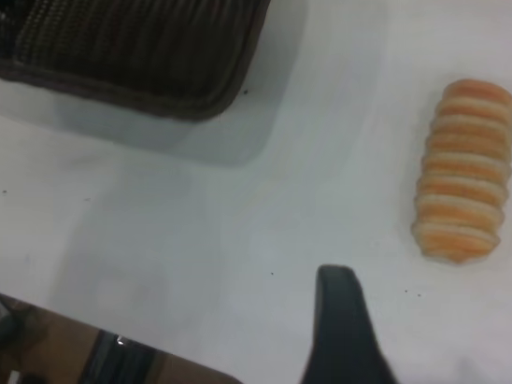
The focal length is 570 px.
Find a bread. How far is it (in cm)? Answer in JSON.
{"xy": [466, 163], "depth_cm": 43.0}
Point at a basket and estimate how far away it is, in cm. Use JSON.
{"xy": [146, 23], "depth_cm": 58.0}
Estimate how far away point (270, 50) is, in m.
0.553
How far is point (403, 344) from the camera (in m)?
0.438
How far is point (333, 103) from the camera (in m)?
0.519
